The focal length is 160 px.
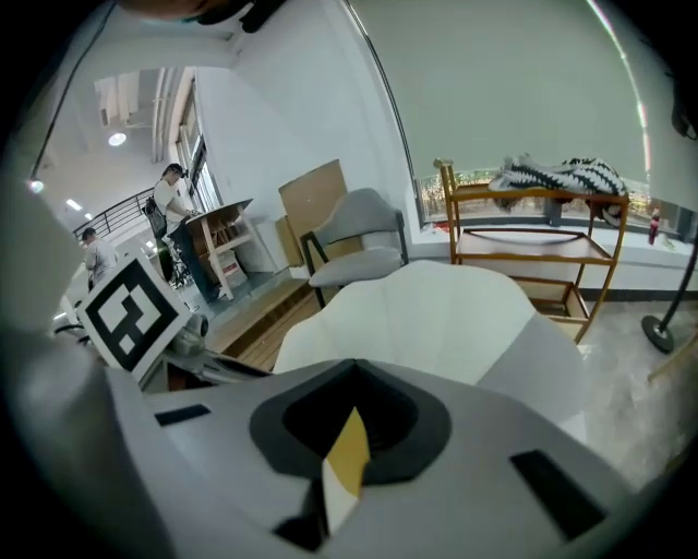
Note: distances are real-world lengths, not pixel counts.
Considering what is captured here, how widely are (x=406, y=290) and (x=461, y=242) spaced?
0.386 meters

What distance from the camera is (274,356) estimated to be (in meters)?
0.870

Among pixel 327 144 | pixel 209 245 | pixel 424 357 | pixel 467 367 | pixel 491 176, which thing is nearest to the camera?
pixel 467 367

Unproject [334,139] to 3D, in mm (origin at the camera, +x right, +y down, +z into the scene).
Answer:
(-133, -888, 852)

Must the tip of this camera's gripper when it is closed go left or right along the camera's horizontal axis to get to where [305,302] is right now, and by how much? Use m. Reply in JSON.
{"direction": "left", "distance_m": 0.402}

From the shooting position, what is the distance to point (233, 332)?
3.175 ft

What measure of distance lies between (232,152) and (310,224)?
1402 millimetres

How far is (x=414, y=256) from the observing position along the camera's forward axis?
1.011m

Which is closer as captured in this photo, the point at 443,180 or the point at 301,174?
the point at 443,180

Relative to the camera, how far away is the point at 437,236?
3.082 feet

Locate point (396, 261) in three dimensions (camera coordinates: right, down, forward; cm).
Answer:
(17.3, -7.5, 67.6)

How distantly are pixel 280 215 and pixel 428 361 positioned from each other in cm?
161.1

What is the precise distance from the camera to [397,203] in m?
0.897

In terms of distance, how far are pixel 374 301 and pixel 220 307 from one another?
4.667ft

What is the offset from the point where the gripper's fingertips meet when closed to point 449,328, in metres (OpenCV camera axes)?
(0.290, 0.093, 0.337)

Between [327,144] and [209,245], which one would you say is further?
[209,245]

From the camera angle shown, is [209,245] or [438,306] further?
[209,245]

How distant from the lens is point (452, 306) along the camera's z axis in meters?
0.452

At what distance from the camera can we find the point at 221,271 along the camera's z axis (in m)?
1.173

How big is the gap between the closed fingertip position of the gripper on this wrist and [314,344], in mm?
456

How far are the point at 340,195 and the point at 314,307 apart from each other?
0.829 metres

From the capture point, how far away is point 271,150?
1.097 metres

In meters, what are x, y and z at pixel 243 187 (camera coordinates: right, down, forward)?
(-1.262, -1.043, 1.509)

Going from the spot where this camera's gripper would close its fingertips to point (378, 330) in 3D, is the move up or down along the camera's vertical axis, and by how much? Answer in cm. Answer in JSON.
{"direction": "down", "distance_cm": 12.0}

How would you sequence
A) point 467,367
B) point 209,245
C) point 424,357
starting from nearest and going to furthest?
point 467,367, point 424,357, point 209,245

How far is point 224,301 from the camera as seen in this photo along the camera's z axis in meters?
1.305

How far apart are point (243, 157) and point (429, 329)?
7.037 feet
